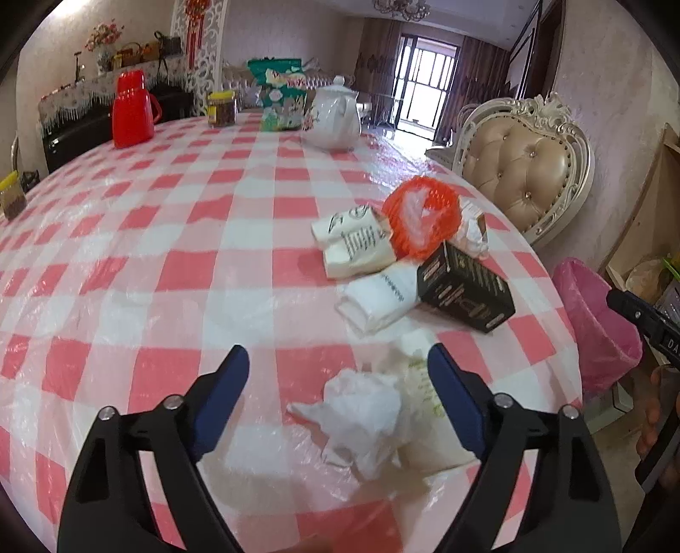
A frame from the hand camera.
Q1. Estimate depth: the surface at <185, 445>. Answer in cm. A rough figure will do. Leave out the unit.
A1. 5

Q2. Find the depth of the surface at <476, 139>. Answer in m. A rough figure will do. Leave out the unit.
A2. 0.73

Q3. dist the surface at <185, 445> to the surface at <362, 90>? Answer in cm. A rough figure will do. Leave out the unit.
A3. 619

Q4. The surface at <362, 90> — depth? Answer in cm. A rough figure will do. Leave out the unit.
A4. 462

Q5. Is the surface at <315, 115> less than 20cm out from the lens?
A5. no

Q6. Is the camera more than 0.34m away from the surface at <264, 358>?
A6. no

